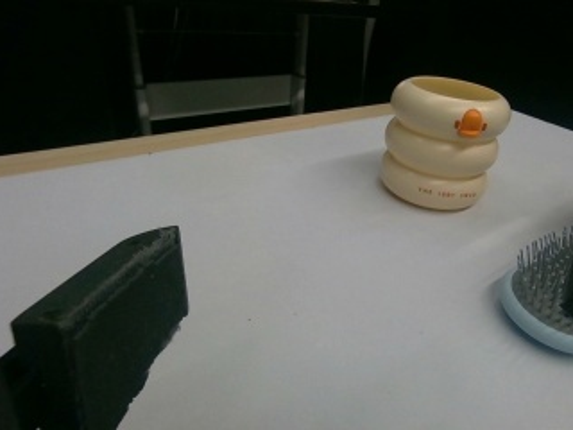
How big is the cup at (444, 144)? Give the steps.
Actual size: about 9.7 cm
Opposite edges: (386, 134), (497, 154)
Size in the image = sqrt((497 - 386)^2 + (154 - 134)^2) = 113 px
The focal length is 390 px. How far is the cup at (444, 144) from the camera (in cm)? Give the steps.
Depth = focal length * actual size / size in the image = 390 * 9.7 / 113 = 33.5 cm
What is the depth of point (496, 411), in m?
0.193
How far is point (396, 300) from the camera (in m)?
0.252
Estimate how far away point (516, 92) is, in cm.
125.2
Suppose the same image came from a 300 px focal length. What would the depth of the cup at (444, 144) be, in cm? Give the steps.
Depth = focal length * actual size / size in the image = 300 * 9.7 / 113 = 25.8 cm
